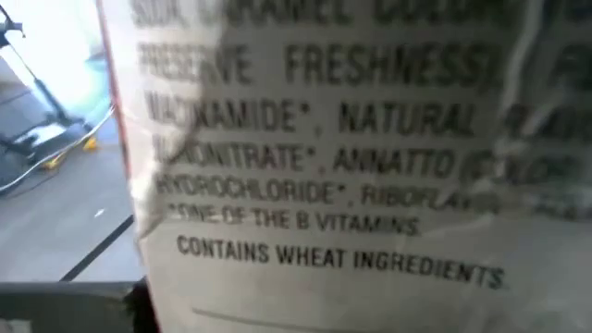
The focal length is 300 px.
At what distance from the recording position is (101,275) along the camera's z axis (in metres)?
1.574

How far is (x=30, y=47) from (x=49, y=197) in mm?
2631

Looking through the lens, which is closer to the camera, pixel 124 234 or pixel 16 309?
pixel 16 309

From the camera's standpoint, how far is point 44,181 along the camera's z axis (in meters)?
2.332

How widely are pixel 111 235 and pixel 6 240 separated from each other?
728mm

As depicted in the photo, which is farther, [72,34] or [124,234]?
[72,34]

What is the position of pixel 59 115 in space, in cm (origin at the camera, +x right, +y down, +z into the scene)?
(-233.3, -53.2, 288.8)

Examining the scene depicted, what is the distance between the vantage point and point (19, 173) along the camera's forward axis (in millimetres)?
2414

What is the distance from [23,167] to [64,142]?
0.353m

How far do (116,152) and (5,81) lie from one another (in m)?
2.324

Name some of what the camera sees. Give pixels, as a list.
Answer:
- printed side panel (334, 185)

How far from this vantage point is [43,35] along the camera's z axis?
369.6cm

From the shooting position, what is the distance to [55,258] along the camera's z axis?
1.713 metres

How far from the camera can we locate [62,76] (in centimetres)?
396.5

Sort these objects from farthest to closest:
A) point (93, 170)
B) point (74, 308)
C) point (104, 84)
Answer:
point (104, 84) > point (93, 170) > point (74, 308)

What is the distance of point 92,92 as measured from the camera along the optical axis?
3579 mm

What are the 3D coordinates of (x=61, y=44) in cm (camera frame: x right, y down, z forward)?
(-310.9, -163.5, 387.9)

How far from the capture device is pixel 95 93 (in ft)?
11.605
